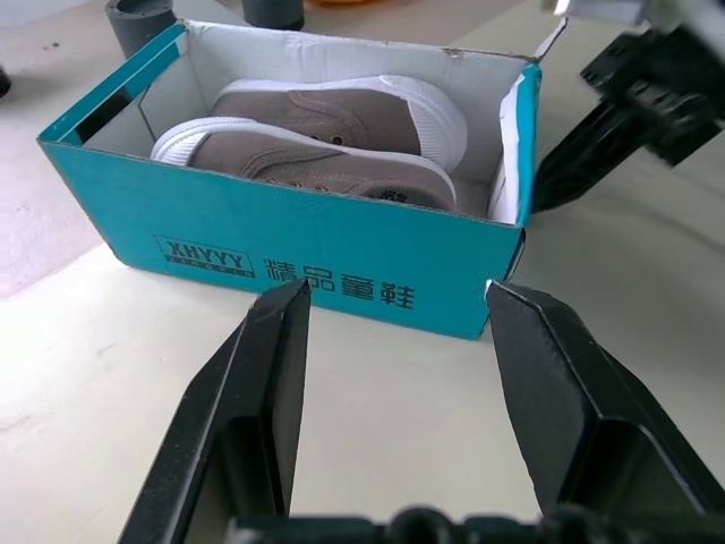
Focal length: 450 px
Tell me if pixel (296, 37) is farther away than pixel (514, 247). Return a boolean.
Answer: True
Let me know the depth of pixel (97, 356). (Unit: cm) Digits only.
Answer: 21.6
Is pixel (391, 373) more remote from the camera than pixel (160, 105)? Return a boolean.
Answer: False
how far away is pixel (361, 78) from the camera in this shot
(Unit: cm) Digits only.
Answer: 24.9
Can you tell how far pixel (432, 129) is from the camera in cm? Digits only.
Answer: 23.5
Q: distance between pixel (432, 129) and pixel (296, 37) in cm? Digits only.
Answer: 9.5
